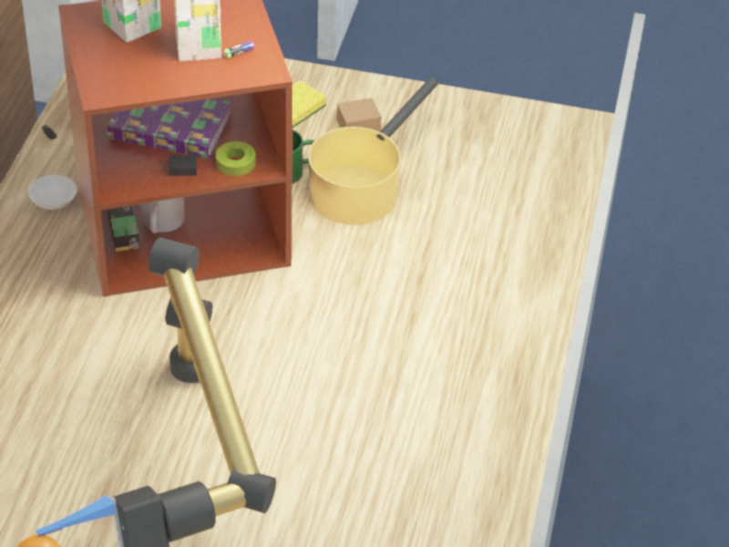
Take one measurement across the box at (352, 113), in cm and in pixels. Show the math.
Actual size: about 8.3 cm
Opposite edges: (337, 112), (380, 115)
Apparent size = sqrt((380 - 337)^2 + (115 - 112)^2) = 43 px
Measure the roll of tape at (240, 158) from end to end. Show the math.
Actual size: about 6.5 cm
Opposite edges: (216, 158), (254, 158)
Apparent size = 254 - 216 = 38 px
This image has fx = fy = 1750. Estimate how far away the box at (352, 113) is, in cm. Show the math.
Distance from the camera = focal length * actual size / apparent size = 1750 * 8.3 / 43 = 337.8 cm
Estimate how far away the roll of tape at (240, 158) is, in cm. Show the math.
Distance from the camera = focal length * actual size / apparent size = 1750 * 6.5 / 38 = 299.3 cm
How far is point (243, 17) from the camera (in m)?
2.960
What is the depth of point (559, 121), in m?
3.450
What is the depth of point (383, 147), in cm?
327.4
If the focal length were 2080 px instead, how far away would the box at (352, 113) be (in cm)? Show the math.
Distance from the camera = focal length * actual size / apparent size = 2080 * 8.3 / 43 = 401.5 cm
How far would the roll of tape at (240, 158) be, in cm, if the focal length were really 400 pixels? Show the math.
Distance from the camera = focal length * actual size / apparent size = 400 * 6.5 / 38 = 68.4 cm
